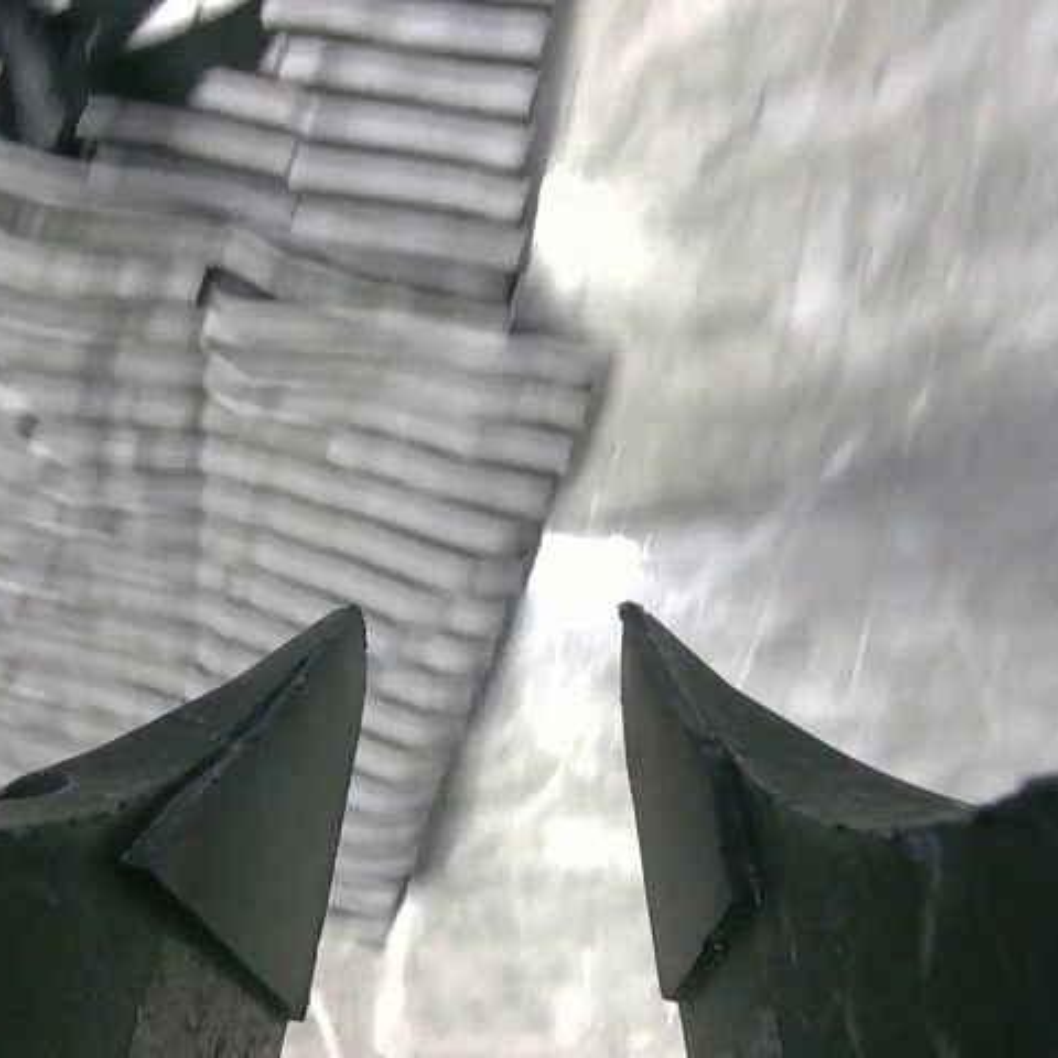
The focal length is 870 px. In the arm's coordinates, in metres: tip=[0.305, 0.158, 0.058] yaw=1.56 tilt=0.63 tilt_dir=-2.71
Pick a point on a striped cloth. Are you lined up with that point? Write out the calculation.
Striped cloth: pixel (98, 463)
Spot straight below the gripper: (563, 543)
Gap right in the image ≈ -0.106 m
Gap up in the image ≈ 0.015 m
Image right, in the arm's axes = (cos(yaw), sin(yaw)) = (cos(1.56), sin(1.56)) = (0.011, 1.000)
Image up, in the arm's axes = (-sin(yaw), cos(yaw)) = (-1.000, 0.011)
Move = gap right × image right + gap up × image up = -0.106 × (0.011, 1.000) + 0.015 × (-1.000, 0.011) = (-0.016, -0.106) m
Goal = tip + move = (0.305, 0.158) + (-0.016, -0.106) = (0.289, 0.052) m
Distance to move = √((-0.016)² + (-0.106)²) = 0.107 m
Lined up (within 0.02 m)? 0.107 ≥ 0.02, so no
